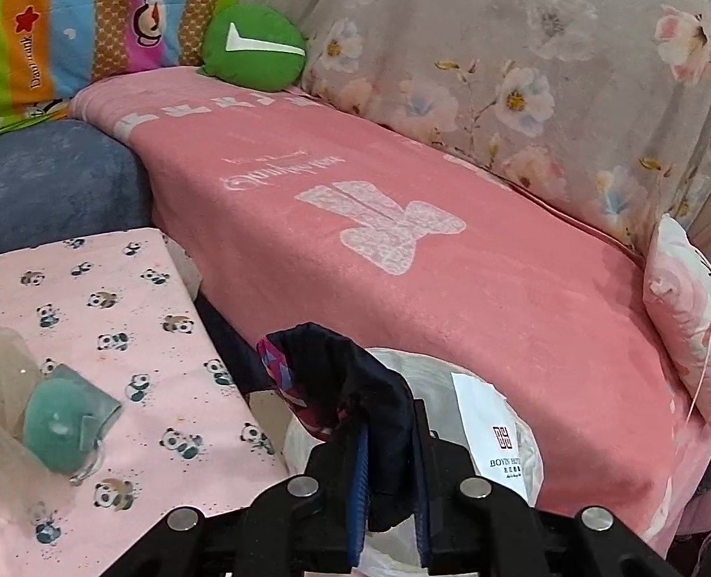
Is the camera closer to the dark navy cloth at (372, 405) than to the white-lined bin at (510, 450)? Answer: Yes
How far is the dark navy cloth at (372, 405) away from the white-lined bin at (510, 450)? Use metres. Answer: 0.154m
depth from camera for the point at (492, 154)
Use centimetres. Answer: 97.9cm
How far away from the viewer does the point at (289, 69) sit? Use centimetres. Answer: 114.8cm
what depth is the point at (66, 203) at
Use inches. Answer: 23.6in
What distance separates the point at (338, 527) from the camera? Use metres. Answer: 0.068m
